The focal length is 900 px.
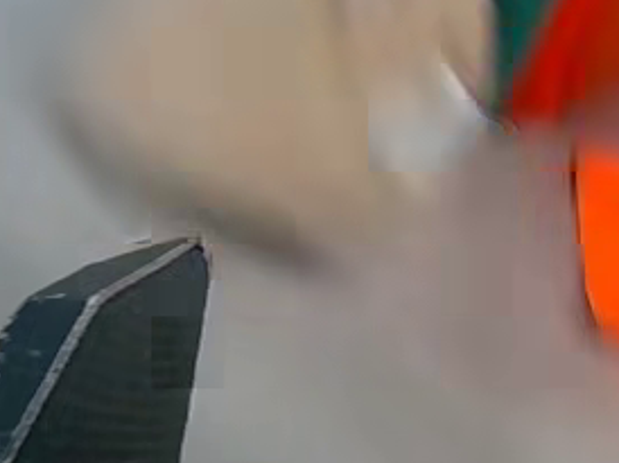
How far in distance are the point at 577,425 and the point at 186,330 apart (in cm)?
10.2

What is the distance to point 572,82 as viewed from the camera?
21.7cm

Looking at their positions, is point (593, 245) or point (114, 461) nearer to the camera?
point (114, 461)

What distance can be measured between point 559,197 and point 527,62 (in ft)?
0.110

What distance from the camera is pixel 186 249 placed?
0.097 meters

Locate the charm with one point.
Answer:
[260,25]

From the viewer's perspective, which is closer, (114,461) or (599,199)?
(114,461)

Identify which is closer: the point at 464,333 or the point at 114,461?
the point at 114,461

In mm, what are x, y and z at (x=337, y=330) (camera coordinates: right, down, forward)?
(6, 19, 176)

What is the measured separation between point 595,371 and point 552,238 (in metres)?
0.036

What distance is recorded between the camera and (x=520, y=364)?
179 mm

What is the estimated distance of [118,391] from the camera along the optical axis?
79 mm

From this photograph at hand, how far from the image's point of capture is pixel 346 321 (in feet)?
0.582

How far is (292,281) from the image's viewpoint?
181 millimetres

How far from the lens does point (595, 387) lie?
0.177 meters

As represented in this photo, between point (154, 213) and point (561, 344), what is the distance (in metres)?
0.088

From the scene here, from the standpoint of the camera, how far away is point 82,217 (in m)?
0.183

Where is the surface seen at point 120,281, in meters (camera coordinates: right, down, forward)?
(-0.016, 0.004, 0.083)
